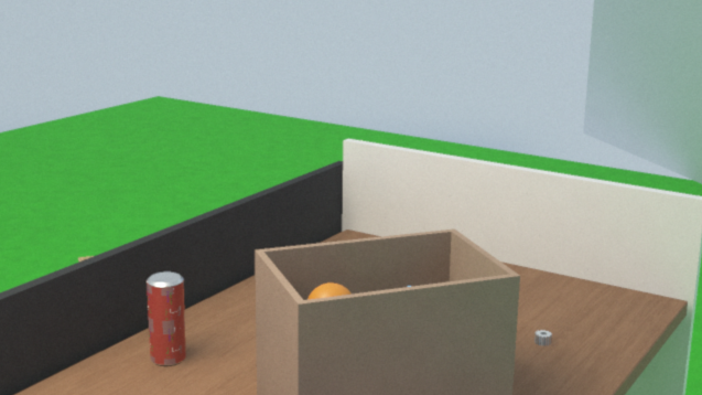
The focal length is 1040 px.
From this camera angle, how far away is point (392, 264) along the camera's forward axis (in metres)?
1.496

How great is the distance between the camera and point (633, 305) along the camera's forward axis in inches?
71.90

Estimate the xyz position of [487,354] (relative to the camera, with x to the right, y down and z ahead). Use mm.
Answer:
(179, 206, 1364)

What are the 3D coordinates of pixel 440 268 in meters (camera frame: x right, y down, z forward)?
(0.131, 0.104, 1.526)

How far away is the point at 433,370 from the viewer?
134.1 cm

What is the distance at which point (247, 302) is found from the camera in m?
1.819

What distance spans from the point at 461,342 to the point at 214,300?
0.614 metres

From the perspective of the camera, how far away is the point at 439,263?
1.522 meters

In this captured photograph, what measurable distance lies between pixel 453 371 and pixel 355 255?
226 mm

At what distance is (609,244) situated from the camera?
1.900 meters

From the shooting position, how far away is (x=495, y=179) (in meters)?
1.994

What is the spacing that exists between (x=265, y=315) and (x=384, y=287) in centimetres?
19.1

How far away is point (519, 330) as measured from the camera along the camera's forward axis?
171.7 cm

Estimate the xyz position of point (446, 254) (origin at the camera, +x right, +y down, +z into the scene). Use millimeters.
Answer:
(140, 83, 1523)

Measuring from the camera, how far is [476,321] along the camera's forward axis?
1.343 metres

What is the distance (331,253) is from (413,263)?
130 millimetres
